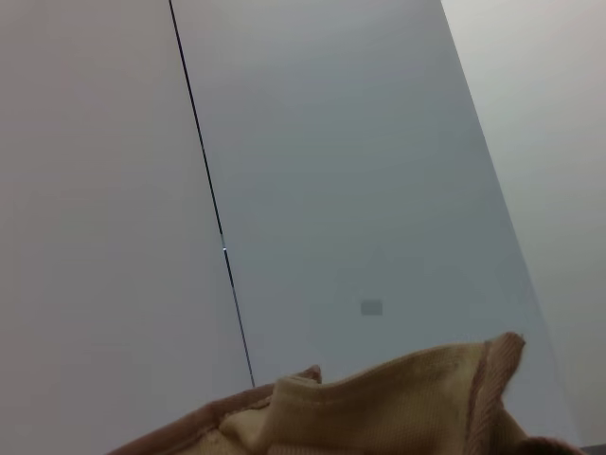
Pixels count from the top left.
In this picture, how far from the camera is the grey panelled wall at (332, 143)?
78.7 centimeters

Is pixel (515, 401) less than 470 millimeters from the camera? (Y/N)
N

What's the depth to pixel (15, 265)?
52.6 centimeters

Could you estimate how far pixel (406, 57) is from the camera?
75.9 centimeters

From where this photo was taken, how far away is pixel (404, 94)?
75.5 centimeters

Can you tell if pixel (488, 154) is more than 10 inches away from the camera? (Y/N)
Y

